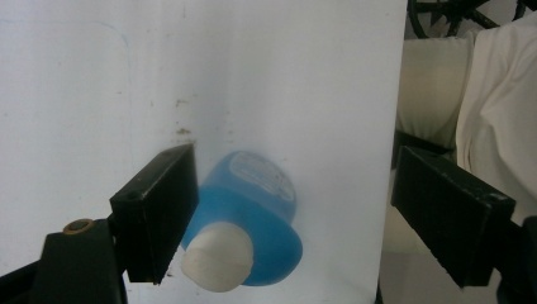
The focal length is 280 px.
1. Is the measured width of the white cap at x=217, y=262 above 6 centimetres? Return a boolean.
False
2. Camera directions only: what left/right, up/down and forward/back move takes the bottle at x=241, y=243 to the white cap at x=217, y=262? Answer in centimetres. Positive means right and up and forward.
[-1, -1, -1]
